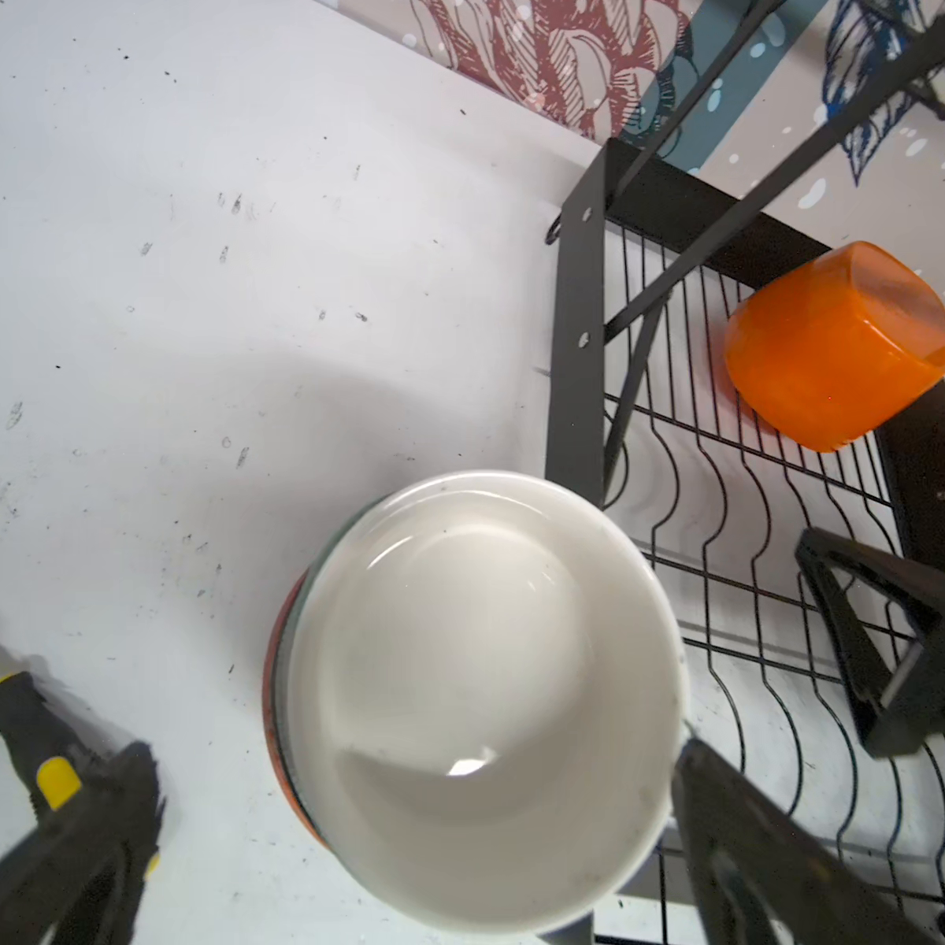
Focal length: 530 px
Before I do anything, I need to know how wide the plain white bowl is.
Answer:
My estimate is 4.4 inches.
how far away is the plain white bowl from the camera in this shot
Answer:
I'd estimate 6.5 inches.
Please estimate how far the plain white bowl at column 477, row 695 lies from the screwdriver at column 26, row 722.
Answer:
The distance is about 6.3 inches.
